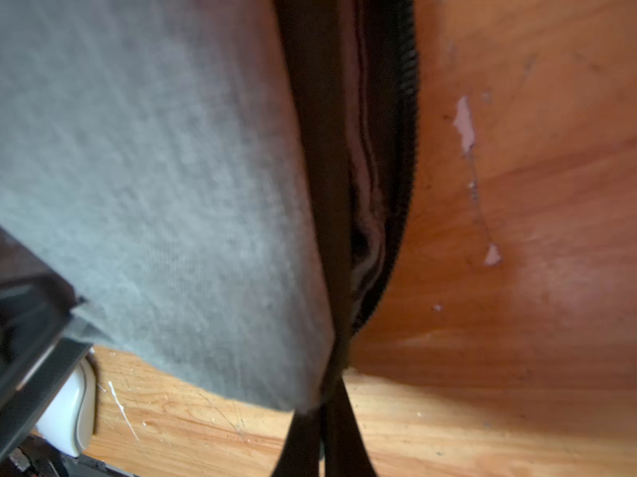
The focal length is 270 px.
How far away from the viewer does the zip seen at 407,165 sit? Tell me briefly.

Approximately 7.0 cm.

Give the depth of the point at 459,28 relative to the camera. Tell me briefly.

Close to 6.0 cm.

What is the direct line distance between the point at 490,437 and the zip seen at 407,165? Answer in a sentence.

It's about 8.8 cm.

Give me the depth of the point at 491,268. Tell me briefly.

Roughly 7.2 cm.

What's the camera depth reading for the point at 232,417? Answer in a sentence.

It's about 14.6 cm away.

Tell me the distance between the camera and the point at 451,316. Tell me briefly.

Looks like 8.1 cm.

